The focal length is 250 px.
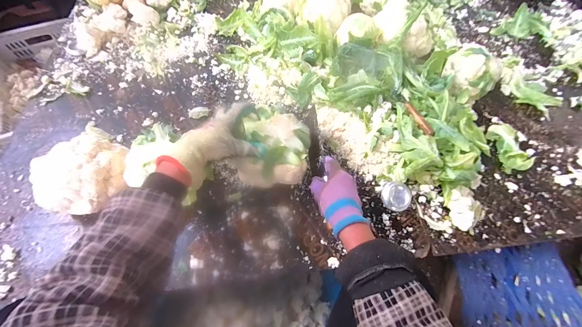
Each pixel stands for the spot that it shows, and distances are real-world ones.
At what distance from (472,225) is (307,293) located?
0.47 metres

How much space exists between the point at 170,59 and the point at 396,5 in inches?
25.92

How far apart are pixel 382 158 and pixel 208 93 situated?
0.48 meters

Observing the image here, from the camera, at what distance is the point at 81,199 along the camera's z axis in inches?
18.31

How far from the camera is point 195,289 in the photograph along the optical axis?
2.047 ft

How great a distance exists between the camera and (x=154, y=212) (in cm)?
31.9

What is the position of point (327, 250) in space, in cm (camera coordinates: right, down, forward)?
(7.3, 17.3, 50.8)

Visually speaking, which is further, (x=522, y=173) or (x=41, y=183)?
(x=522, y=173)

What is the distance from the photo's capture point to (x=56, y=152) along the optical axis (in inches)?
18.38

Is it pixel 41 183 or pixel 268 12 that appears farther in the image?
pixel 268 12

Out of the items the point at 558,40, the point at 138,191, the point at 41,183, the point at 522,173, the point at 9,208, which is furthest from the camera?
the point at 558,40

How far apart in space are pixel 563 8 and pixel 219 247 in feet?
5.35

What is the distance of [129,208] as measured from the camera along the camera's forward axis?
1.033 ft

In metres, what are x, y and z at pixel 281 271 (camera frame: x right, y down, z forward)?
(-0.018, 0.209, 0.491)

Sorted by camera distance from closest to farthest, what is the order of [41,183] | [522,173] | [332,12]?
[41,183] < [522,173] < [332,12]

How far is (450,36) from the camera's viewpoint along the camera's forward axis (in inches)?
35.10

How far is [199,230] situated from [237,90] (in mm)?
389

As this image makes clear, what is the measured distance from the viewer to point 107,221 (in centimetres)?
30.7

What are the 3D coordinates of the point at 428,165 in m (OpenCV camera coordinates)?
(0.304, 0.004, 0.562)

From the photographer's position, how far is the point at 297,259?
0.50 metres

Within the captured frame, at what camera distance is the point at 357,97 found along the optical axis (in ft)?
2.01

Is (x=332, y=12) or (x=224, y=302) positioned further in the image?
(x=332, y=12)

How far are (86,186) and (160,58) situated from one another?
46.9cm
